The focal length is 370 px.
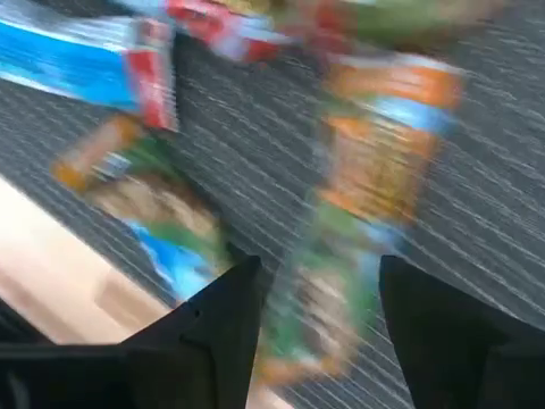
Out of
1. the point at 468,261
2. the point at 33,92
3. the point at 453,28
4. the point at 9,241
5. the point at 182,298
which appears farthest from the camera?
the point at 9,241

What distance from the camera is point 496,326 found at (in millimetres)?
63

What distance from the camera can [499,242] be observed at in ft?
0.410

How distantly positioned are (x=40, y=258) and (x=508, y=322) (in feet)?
0.759

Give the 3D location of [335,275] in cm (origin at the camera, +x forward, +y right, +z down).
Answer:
(13.8, 2.4, 2.7)

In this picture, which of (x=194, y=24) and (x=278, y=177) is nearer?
(x=194, y=24)

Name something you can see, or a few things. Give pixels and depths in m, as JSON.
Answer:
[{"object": "orange-and-green bar", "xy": [318, 307], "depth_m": 0.145}]

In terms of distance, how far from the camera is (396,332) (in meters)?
0.092

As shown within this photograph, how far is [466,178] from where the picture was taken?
123mm

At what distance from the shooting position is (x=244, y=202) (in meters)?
0.156

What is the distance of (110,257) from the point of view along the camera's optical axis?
0.194 meters

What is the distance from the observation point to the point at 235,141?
0.149 m

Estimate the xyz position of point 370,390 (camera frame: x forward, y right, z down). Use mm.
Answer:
(161, 44, 82)

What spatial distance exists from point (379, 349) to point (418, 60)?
11.3 centimetres

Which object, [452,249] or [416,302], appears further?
[452,249]

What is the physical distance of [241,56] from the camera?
11.9cm

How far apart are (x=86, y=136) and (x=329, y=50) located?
12.2cm

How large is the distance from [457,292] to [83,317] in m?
0.208
